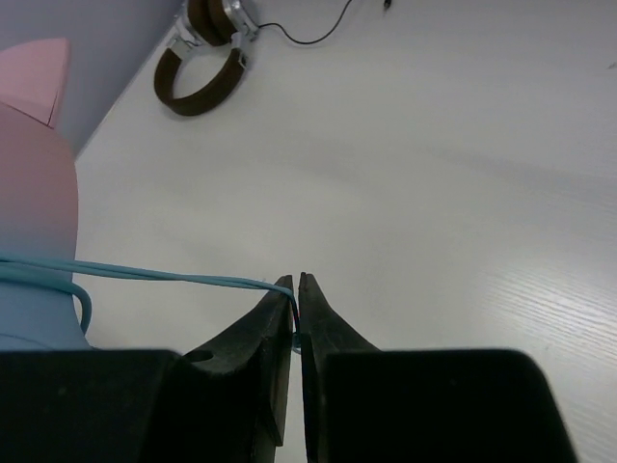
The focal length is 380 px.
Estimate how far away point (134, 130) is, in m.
0.574
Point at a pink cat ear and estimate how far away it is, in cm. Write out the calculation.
Location: (33, 67)
Edges: (34, 41), (34, 118)
Span in the image = 118 - 41 = 77 px
Actual span ~ 2.9 cm
Distance = focal length * actual span / span in the image = 380 * 2.9 / 77 = 14.3 cm
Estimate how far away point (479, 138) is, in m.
0.358
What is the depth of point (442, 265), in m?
0.324
